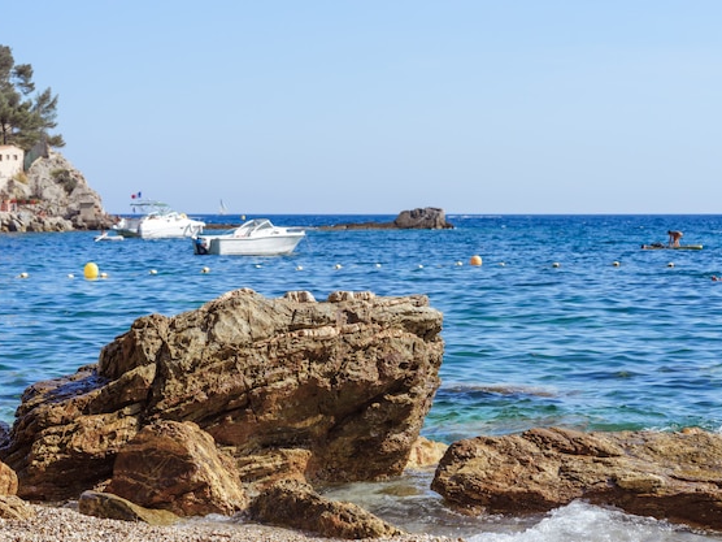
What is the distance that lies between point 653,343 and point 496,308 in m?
6.70

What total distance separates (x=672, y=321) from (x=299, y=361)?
1518 centimetres

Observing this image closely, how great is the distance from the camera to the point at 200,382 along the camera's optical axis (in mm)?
9003

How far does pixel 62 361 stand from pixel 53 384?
264 inches

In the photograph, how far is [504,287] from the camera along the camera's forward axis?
3198cm

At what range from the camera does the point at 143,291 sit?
101ft

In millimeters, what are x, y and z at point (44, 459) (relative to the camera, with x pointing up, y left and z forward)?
(-1727, 2900, 8641)

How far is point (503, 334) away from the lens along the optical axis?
20.2 m

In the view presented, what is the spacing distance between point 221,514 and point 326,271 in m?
34.7

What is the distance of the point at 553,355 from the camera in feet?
57.5

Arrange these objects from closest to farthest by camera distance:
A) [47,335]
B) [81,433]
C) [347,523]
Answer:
[347,523], [81,433], [47,335]

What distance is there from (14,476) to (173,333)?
6.39 feet

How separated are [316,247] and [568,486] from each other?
5882 cm

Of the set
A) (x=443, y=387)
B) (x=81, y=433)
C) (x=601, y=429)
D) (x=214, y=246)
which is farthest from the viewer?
(x=214, y=246)

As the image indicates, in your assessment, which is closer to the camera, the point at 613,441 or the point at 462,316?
the point at 613,441

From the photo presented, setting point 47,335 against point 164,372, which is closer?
point 164,372

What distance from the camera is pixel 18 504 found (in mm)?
7176

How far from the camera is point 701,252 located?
5575 centimetres

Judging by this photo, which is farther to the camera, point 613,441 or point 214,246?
point 214,246

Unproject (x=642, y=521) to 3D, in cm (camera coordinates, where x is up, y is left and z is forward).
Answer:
(-212, -238, 805)

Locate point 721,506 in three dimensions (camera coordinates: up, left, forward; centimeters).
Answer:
(-198, -304, 803)

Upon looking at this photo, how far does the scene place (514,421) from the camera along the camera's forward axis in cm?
1243

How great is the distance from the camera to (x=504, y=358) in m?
17.3
